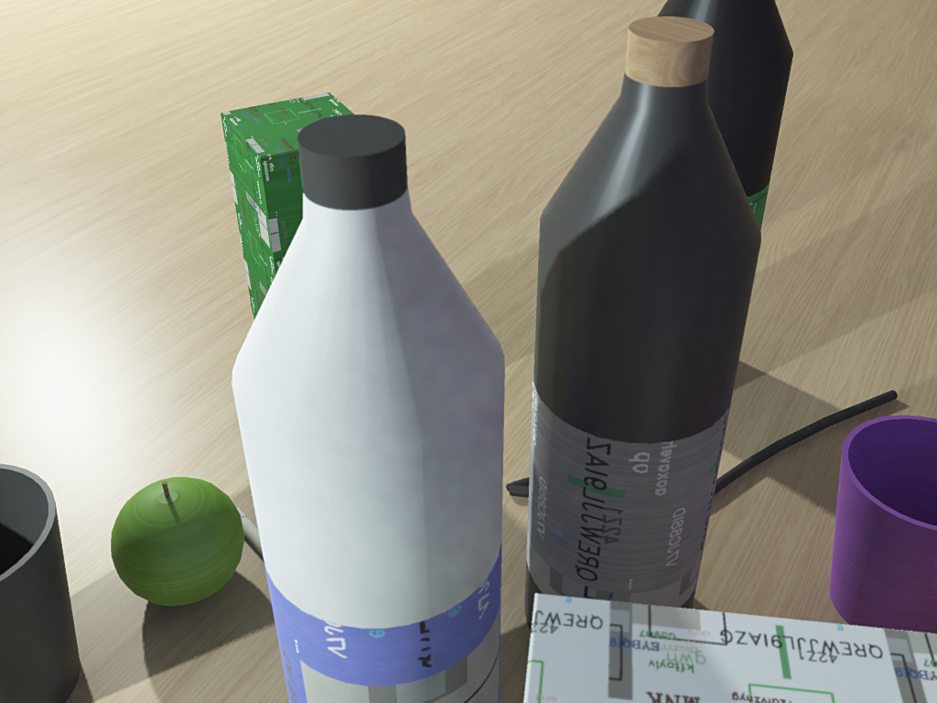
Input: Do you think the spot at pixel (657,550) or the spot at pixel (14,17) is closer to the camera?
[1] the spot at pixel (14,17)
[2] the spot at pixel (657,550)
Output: 2
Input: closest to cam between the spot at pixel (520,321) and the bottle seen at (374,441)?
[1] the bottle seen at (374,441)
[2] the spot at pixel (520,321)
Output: 1
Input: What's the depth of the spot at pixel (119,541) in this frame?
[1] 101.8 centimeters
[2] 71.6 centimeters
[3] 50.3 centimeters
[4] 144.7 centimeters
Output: 3
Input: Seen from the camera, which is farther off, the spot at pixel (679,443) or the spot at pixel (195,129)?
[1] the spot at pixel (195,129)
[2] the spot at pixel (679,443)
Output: 1
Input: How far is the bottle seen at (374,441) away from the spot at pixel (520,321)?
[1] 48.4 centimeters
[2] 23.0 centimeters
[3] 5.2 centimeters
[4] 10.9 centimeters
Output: 1
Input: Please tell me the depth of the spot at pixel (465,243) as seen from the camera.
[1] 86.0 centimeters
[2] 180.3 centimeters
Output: 1
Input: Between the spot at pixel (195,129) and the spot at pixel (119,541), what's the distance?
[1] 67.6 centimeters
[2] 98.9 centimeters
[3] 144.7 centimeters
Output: 1
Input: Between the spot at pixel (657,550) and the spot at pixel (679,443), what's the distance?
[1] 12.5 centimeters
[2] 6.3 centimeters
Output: 2
